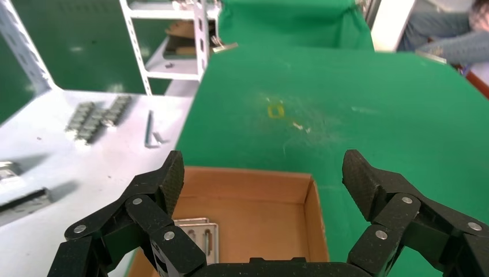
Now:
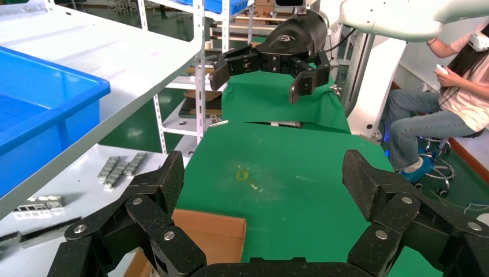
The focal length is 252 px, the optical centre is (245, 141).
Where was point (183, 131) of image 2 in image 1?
[172, 74]
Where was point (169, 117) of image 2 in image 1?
[152, 59]
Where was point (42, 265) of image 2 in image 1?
out of view
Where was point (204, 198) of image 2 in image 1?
[229, 148]
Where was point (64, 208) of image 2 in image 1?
[22, 178]
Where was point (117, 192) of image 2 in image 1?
[96, 150]
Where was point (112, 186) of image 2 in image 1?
[88, 142]
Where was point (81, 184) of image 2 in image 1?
[42, 142]
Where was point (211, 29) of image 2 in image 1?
out of view
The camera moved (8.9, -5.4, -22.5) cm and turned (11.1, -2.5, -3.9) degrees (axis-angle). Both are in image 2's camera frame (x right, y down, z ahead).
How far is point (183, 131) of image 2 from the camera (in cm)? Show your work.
Match in image 1: (172, 74)
Lens distortion: small
With the camera's turn undone = (172, 74) rotated by (-11.1, 2.5, 3.9) degrees = (189, 121)
Parallax in y = 121 − 131 = -10 px
Pixels from centre = 121 − 141 = -20 px
Depth = (focal length × move down − pixels from centre × move ahead) / parallax = (252 × (-5.4) − (-20) × (-22.5)) / (-10) = (-1360.8 − 450) / (-10) = -1810.8 / (-10) = 181.1 cm
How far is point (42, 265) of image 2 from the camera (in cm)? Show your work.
Match in image 1: out of view, so can't triangulate
Estimated depth ≈ 57.7 cm
